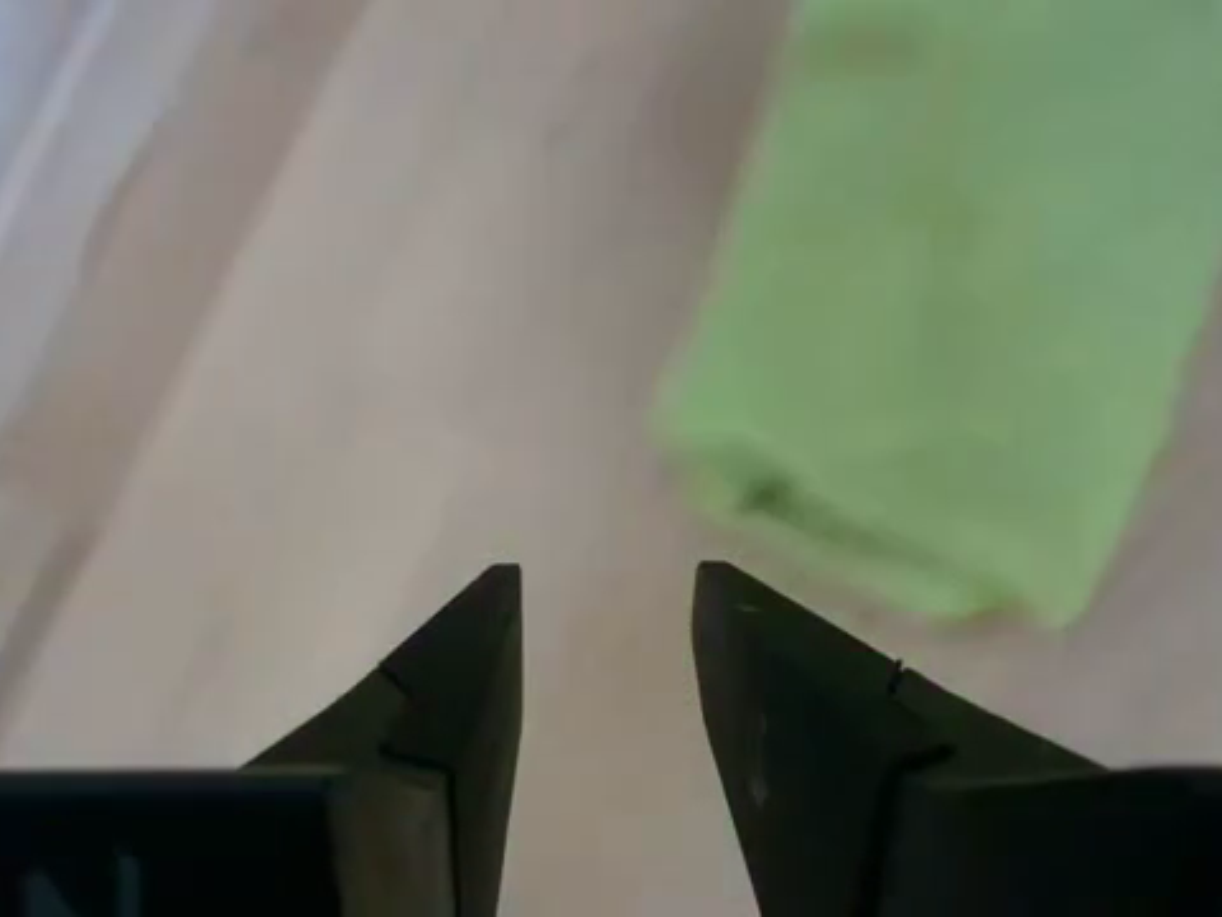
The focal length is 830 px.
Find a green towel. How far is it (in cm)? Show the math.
Location: (922, 383)
Endpoints: (746, 177), (1194, 337)
Size in the image = √((1194 − 746)² + (337 − 177)²) = 476 px
True size ≈ 11.0 cm
Depth = focal length × true size ÷ size in the image = 830 × 11.0 ÷ 476 = 19.2 cm
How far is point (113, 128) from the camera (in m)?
0.263
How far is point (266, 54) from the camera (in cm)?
25.2
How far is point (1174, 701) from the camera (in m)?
0.182
